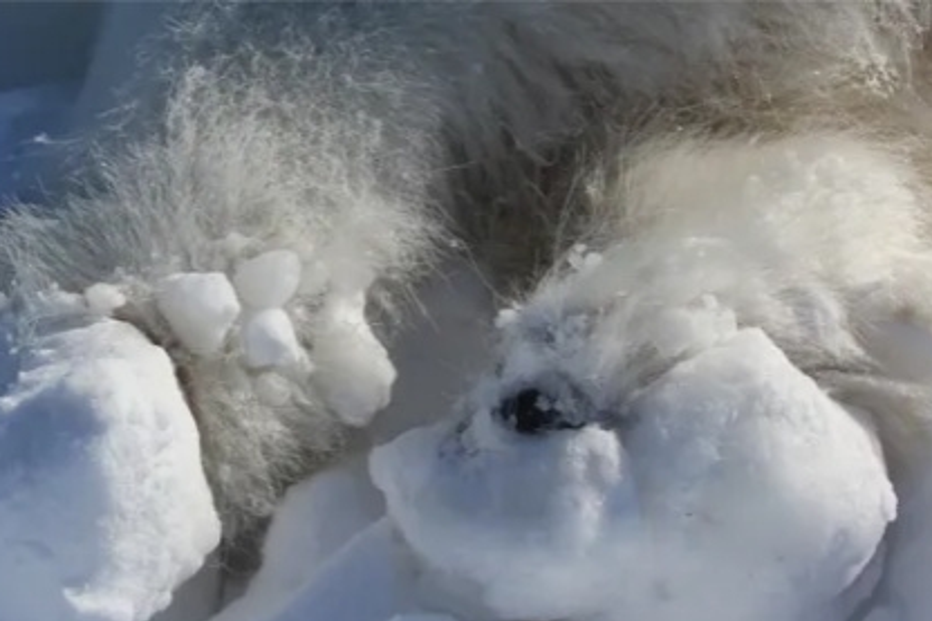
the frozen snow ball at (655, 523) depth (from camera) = 52.0cm.
